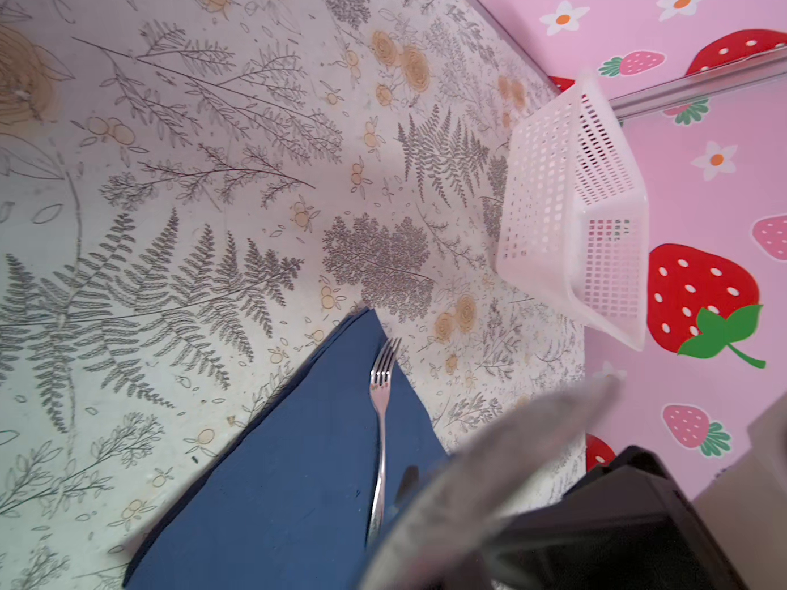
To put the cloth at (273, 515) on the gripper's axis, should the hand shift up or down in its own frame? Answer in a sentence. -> Move down.
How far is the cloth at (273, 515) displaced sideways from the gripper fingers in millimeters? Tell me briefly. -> Something like 100 mm to the left.
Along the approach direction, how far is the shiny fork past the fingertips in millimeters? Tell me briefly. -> Something like 194 mm.
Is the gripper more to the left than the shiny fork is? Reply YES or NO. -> NO.
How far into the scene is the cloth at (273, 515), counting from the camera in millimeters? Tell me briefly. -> 247 mm.
